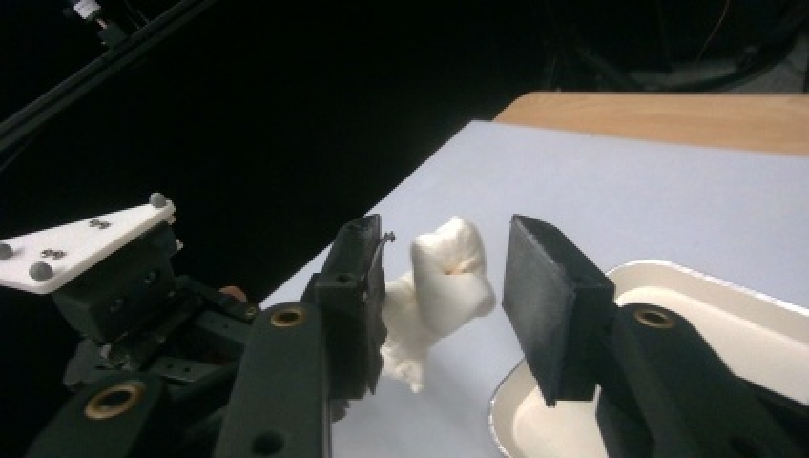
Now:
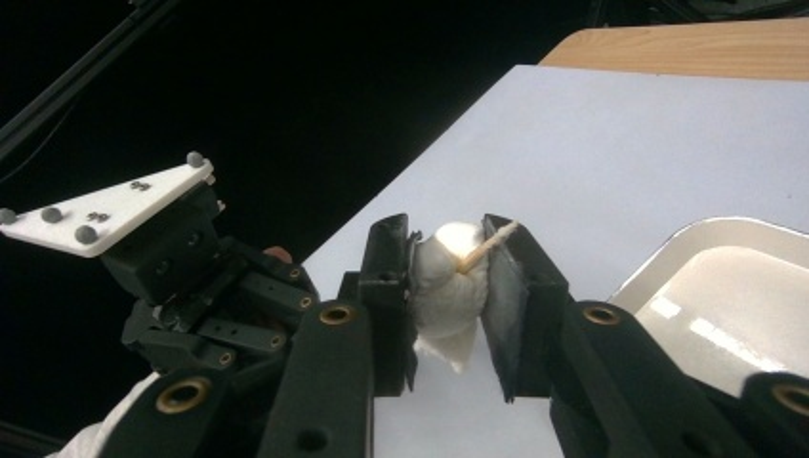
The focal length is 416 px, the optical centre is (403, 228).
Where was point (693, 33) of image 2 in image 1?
[623, 101]
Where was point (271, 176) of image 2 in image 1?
[235, 216]
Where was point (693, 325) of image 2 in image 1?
hidden
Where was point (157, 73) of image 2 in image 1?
[125, 111]
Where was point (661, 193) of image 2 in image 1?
[594, 239]
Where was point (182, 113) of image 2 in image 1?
[147, 151]
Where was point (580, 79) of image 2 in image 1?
[528, 136]
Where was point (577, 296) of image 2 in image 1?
hidden
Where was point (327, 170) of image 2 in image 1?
[292, 212]
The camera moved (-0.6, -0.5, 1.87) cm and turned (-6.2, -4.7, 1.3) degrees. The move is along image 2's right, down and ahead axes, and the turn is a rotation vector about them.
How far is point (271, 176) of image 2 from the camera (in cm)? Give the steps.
Match in image 1: (235, 216)
Lens distortion: small
Corrected for the turn = (235, 216) rotated by (6.2, 4.7, -1.3) degrees = (272, 175)
Parallax in x = 272 − 271 = 1 px, too small to triangulate
Estimated depth ≈ 105.4 cm
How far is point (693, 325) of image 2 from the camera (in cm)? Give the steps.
Match in image 1: hidden, so can't triangulate
Estimated depth ≈ 22.1 cm
